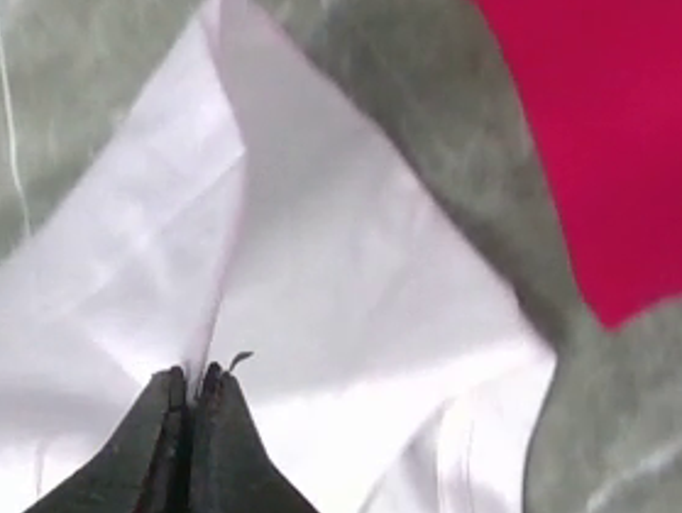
- the white shirt near x=260, y=235 further than 0.2m from cam
[A] Yes
[B] No
- A
- I want to know how far the point at x=6, y=54 is from the camera.
[A] 0.23m
[B] 0.11m
[C] 0.16m
[D] 0.34m
- D
- Taking depth into account, what's the distance between the white shirt near x=260, y=235 and the point at x=6, y=54?
[A] 0.24m
[B] 0.12m
- B
